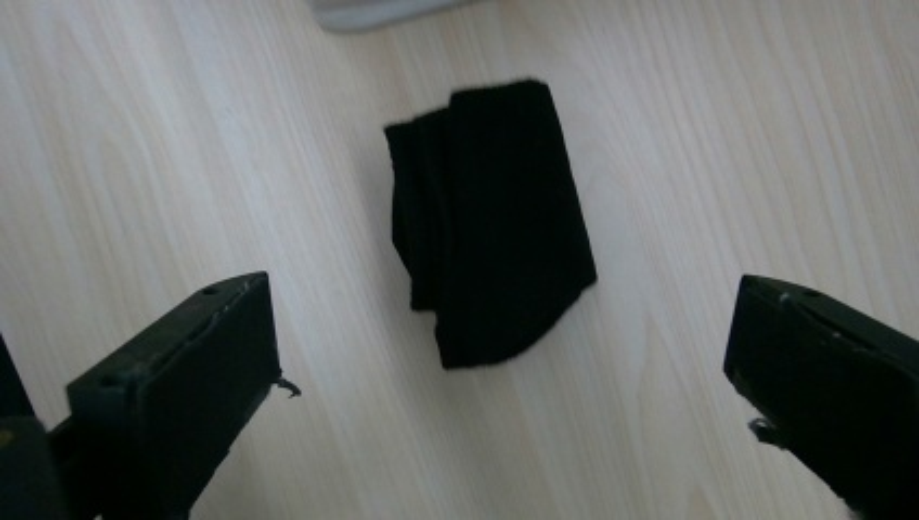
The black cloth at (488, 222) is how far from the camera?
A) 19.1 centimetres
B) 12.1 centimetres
A)
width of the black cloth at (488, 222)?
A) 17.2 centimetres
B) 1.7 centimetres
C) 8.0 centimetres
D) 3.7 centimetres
C)
